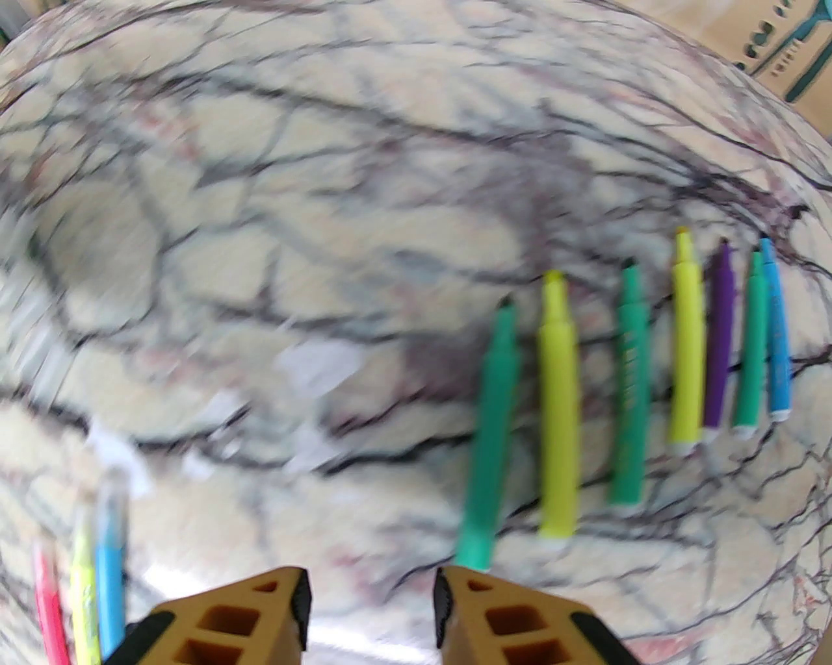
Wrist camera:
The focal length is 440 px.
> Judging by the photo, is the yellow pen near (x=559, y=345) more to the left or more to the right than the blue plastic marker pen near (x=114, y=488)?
right
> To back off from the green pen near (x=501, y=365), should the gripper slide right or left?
left
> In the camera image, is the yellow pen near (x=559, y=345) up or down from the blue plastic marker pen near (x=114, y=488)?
up
